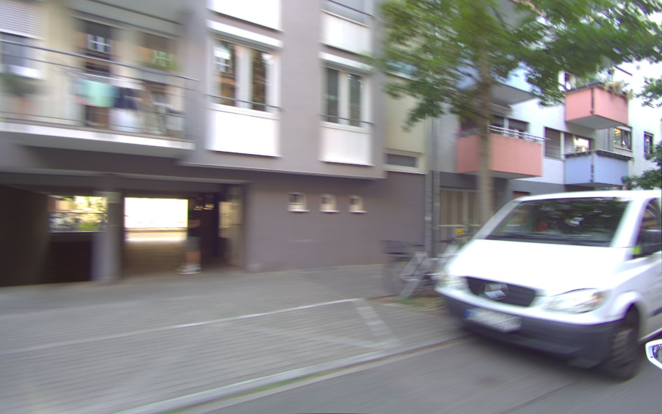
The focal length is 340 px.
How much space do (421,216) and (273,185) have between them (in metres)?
4.98

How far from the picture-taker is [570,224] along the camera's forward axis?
4.92 meters

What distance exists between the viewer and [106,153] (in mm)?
6513

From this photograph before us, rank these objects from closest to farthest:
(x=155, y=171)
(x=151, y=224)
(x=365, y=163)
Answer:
1. (x=155, y=171)
2. (x=365, y=163)
3. (x=151, y=224)

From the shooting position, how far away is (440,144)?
11143 millimetres

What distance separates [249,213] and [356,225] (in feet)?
9.86

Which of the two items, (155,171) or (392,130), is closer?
(155,171)

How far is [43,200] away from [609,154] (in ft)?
79.6

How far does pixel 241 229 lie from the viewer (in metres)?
8.56

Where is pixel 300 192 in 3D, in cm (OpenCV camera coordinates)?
(-84, -42, 868)

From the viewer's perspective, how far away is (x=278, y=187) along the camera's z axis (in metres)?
8.25

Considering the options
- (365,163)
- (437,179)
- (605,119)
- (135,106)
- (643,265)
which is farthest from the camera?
(605,119)

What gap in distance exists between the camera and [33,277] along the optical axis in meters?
13.0

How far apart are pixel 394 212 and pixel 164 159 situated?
6.29 metres

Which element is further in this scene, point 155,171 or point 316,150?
point 316,150

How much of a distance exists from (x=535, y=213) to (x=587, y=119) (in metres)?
13.6

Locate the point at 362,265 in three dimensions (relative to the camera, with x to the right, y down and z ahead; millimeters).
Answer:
(747, 1414, 8888)

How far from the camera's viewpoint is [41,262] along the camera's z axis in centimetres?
1411

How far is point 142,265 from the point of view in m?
8.60

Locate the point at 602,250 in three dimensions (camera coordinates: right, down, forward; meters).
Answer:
(2.68, 0.39, 3.38)

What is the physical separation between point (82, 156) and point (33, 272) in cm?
1019

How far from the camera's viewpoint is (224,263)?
9296 mm

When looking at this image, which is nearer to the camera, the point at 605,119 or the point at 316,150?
the point at 316,150
